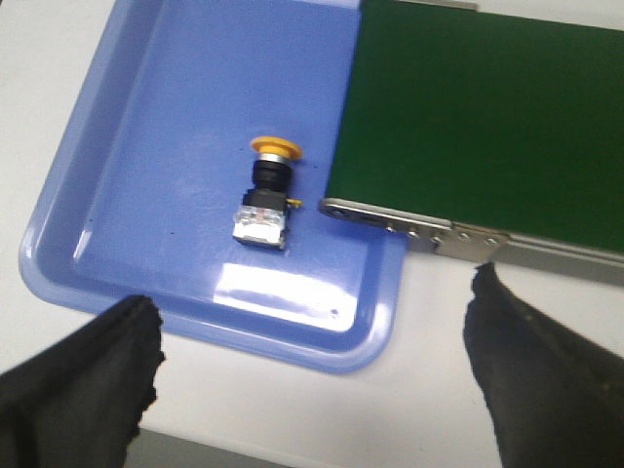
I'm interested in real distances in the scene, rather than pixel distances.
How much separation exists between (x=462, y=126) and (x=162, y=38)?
269mm

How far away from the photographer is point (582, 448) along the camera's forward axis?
7.3cm

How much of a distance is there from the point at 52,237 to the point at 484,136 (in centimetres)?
30.9

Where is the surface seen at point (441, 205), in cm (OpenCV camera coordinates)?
(7.8, -0.4, 29.1)

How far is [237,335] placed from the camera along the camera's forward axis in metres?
0.32

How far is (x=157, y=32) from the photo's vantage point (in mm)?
419

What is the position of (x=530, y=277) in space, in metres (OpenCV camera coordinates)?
(0.155, 0.046, 0.342)

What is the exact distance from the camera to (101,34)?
1.386ft

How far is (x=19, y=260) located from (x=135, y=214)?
0.08 m

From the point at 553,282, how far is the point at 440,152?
0.428 feet

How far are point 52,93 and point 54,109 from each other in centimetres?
1.6

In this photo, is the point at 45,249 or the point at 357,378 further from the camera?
the point at 45,249

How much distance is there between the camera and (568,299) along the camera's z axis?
13.22 inches

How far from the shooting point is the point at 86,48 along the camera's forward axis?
0.42 metres

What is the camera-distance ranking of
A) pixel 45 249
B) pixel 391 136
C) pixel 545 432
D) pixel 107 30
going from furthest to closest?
pixel 107 30
pixel 45 249
pixel 391 136
pixel 545 432

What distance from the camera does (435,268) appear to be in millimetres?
346

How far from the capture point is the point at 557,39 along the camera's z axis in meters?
0.32

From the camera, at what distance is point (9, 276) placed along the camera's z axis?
0.36m

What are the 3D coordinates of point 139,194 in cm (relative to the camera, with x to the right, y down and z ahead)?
(-13.5, -1.4, 37.6)

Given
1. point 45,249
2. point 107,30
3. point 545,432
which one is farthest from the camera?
point 107,30

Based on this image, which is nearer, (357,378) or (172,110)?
(357,378)

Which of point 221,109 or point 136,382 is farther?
point 221,109

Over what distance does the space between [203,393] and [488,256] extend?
0.22 metres
